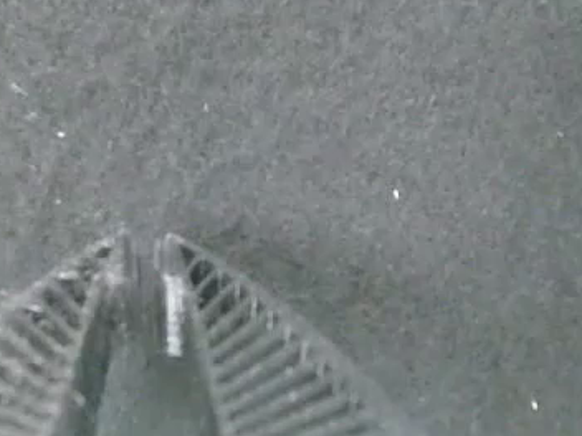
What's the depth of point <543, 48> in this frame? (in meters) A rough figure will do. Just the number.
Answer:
0.15
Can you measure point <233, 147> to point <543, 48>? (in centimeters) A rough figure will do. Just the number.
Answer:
6
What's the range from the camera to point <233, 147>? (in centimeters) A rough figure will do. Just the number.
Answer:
14
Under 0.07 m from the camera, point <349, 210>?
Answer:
No.
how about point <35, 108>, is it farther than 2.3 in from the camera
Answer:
Yes.
